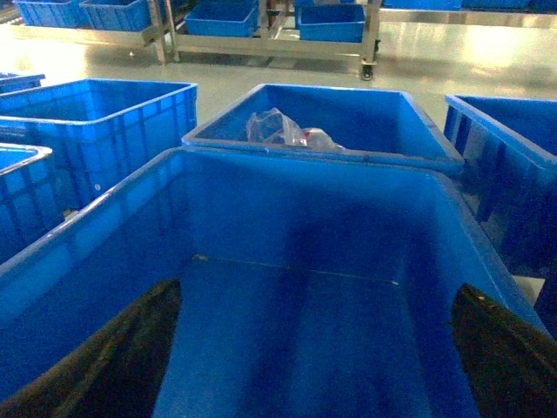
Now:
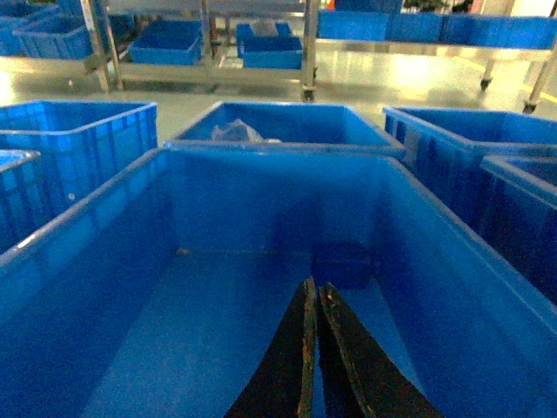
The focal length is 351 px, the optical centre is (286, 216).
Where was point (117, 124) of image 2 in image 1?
[149, 110]
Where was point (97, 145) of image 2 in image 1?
[126, 134]
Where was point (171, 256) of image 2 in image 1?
[186, 263]
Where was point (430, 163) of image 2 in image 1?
[495, 172]
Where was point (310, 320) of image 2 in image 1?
on the gripper
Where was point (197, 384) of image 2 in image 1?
out of view
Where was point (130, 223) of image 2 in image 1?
[128, 239]
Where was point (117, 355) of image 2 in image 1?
hidden
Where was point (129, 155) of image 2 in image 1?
[163, 141]
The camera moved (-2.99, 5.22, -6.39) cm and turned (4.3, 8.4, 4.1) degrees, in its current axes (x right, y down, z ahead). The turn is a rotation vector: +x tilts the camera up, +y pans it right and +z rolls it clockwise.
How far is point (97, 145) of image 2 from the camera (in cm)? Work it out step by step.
Match in image 1: (126, 134)
Lens distortion: small
With the camera's turn undone = (126, 134) rotated by (-4.3, -8.4, -4.1) degrees = (57, 170)
Shift in x = 57 - 97 = -40 px
Pixels from centre = 57 - 286 = -229 px
Depth = (focal length × move right - pixels from centre × move ahead) / shift = (351 × (-2.99) - (-229) × (-6.39)) / (-40) = (-1049.49 - 1463.31) / (-40) = -2512.8 / (-40) = 62.8 cm
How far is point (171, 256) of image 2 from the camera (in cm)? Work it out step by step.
Match in image 1: (186, 263)
Lens distortion: small
With the camera's turn undone = (186, 263) rotated by (-4.3, -8.4, -4.1) degrees = (131, 303)
Shift in y = 303 - 256 = 47 px
Pixels from centre = 303 - 216 = 87 px
Depth = (focal length × move down - pixels from centre × move ahead) / shift = (351 × 5.22 - 87 × (-6.39)) / 47 = (1832.22 - (-555.93)) / 47 = 2388.15 / 47 = 50.8 cm
